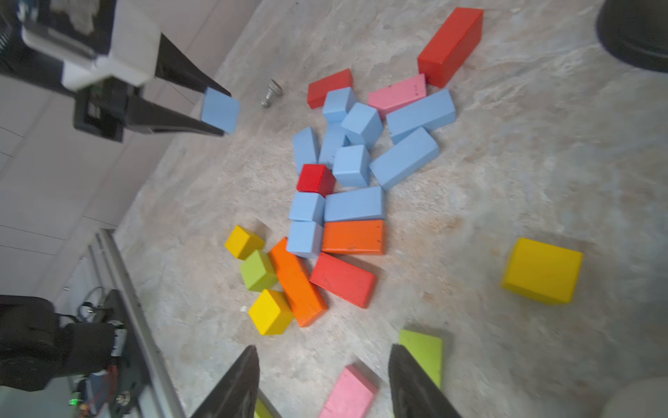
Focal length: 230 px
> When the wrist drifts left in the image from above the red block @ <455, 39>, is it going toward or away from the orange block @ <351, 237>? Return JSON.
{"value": "toward"}
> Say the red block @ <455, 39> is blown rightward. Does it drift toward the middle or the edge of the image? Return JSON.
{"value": "the edge"}
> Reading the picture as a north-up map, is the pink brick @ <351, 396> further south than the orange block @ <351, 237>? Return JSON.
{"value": "yes"}
